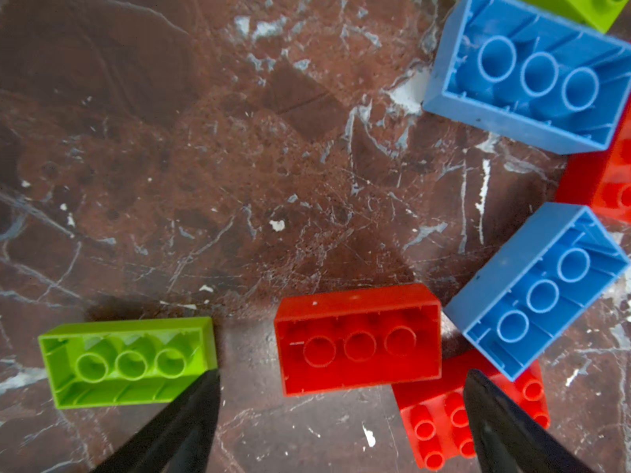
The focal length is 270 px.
- To swap the upturned red brick seen at 357,339 and the upturned blue brick seen at 538,291, which way should someone at the camera slide the upturned red brick seen at 357,339, left or right?
- right
- One person says the upturned lime green brick seen at 127,363 is left of the upturned blue brick seen at 538,291 in the camera view; another says right. Which word did the correct person use: right or left?
- left
- Which direction would be a mistaken instruction for sliding from the upturned lime green brick seen at 127,363 over to the studs-up red brick seen at 435,426 in this image, right or left?
- left
